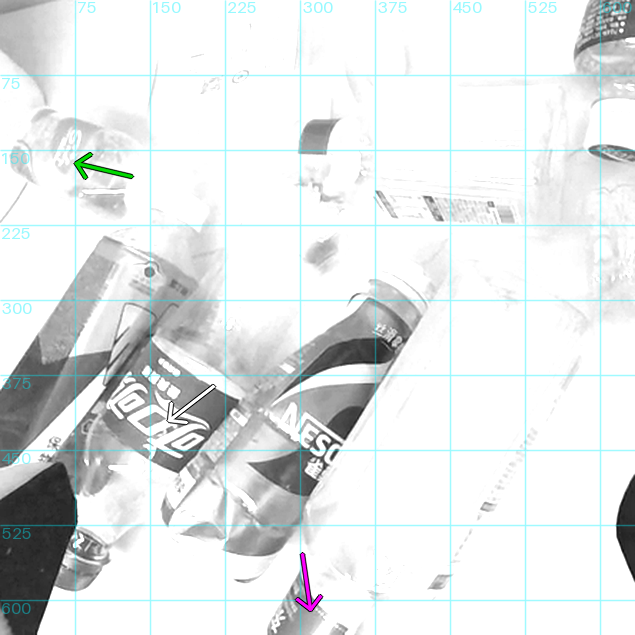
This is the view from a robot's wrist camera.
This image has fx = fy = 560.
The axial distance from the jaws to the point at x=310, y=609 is 2.7 in.
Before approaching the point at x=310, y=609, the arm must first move 0.5 in to the left and 5.3 in down.
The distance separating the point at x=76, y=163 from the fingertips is 13.6 in.
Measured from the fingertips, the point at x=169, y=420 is 7.5 in away.
